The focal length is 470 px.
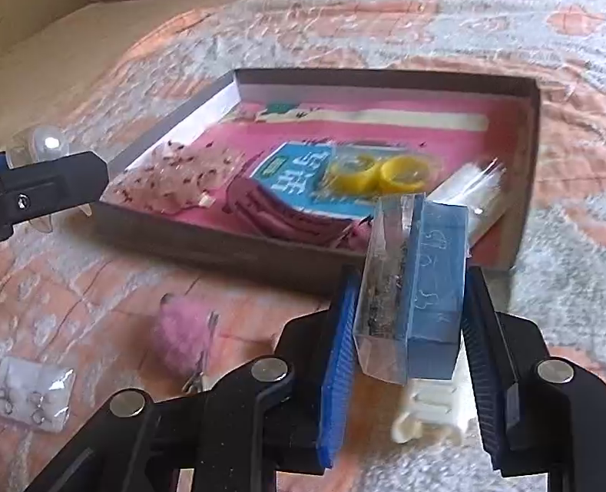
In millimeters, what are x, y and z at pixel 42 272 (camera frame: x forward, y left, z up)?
(318, 198, -28)

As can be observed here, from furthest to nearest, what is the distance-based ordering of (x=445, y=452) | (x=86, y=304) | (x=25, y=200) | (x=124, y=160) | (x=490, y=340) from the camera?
1. (x=124, y=160)
2. (x=86, y=304)
3. (x=445, y=452)
4. (x=25, y=200)
5. (x=490, y=340)

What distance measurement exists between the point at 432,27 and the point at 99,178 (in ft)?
1.808

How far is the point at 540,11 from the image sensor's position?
0.565 metres

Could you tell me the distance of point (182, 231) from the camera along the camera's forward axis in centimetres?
27.4

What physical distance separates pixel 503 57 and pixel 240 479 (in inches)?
20.47

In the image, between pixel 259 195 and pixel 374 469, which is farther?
pixel 259 195

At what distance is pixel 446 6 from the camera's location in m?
0.617

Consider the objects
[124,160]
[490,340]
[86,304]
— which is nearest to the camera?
[490,340]

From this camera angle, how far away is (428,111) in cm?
38.1

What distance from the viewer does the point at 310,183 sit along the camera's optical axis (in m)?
0.334

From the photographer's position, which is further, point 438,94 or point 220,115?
point 220,115

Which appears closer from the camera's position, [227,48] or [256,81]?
[256,81]

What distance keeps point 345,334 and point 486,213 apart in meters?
0.196

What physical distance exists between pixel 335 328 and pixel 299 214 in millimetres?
209

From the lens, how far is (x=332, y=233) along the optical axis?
0.263 m

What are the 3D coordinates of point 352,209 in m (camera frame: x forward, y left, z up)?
(0.305, -0.032, 0.024)

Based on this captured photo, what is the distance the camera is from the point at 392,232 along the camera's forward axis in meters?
0.115

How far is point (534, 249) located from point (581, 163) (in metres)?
0.097

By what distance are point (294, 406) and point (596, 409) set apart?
0.159ft

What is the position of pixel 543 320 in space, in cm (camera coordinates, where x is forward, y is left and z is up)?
(20.7, -11.4, -4.0)

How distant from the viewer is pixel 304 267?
24.4 centimetres

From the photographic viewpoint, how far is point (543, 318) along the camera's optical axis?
208mm
